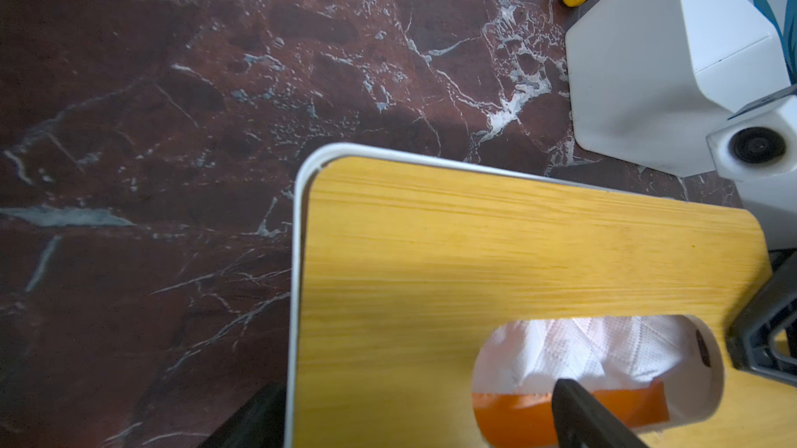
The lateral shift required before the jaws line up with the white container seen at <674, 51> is 18 cm right.
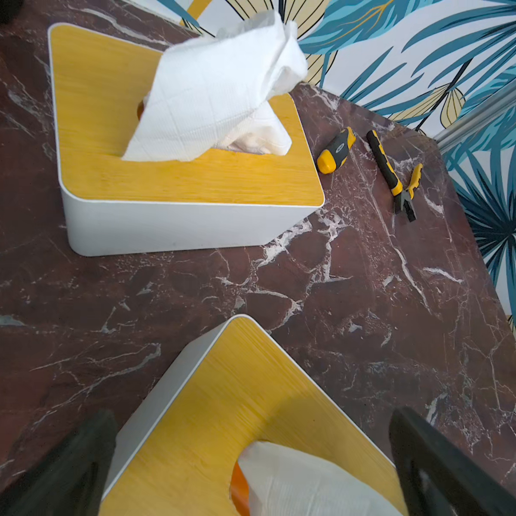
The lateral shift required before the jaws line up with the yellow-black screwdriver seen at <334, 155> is 13 cm right.
